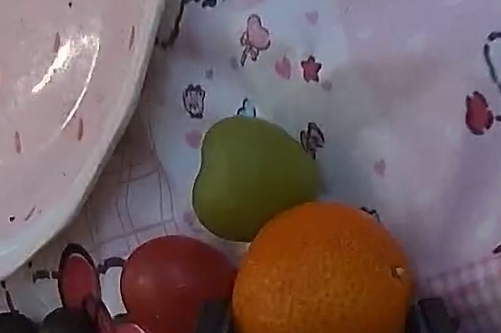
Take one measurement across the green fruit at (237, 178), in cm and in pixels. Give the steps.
Actual size ≈ 3.1 cm
Edges: (193, 208), (297, 140)
Size in the image = √((297 − 193)² + (208 − 140)²) = 124 px
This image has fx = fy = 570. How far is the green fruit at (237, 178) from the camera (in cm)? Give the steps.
Depth = focal length × actual size ÷ size in the image = 570 × 3.1 ÷ 124 = 14.2 cm
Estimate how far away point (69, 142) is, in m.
0.193
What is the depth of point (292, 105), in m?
0.148
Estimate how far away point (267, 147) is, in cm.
13.3
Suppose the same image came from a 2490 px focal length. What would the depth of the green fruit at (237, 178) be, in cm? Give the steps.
Depth = focal length × actual size ÷ size in the image = 2490 × 3.1 ÷ 124 = 62.2 cm
